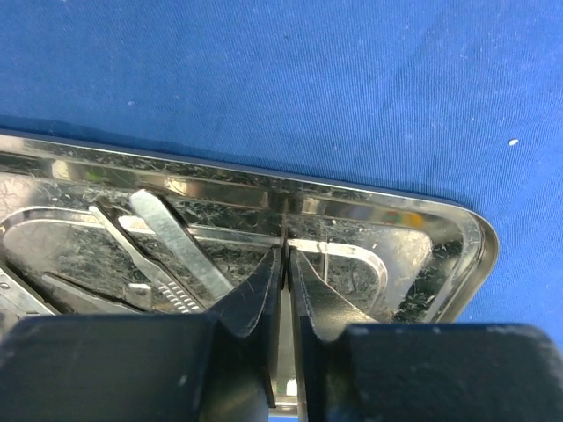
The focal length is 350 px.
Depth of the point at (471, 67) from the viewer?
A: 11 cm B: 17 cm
A
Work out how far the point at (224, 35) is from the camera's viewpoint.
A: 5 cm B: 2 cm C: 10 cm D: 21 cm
C
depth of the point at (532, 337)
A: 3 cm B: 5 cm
A
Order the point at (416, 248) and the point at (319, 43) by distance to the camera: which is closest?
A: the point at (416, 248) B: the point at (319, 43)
B
